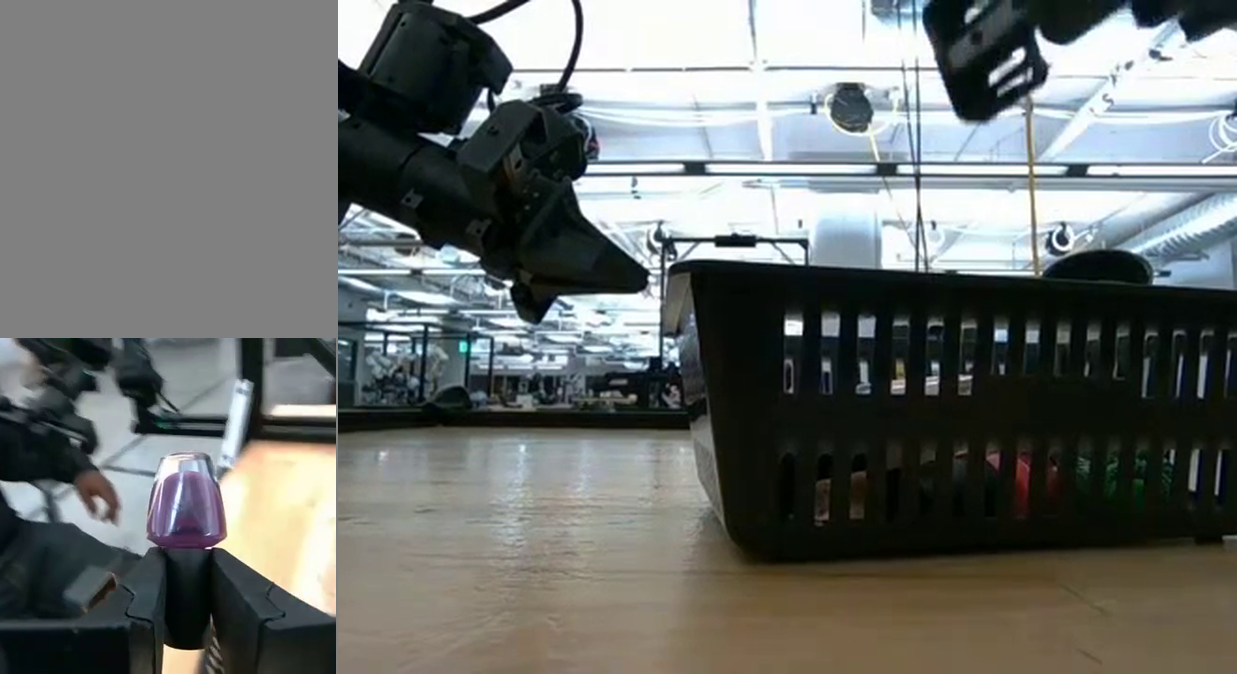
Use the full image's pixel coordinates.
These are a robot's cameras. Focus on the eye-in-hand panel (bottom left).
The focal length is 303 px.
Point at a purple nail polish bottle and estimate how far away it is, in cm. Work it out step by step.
Location: (186, 513)
Endpoints: (149, 499), (221, 499)
Size in pixels = 221 - 149 = 72 px
Real size ≈ 2.3 cm
Distance from the camera = focal length · real size / size in pixels = 303 · 2.3 / 72 = 9.7 cm
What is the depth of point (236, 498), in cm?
42.3
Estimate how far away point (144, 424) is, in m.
0.677
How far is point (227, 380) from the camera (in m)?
3.502
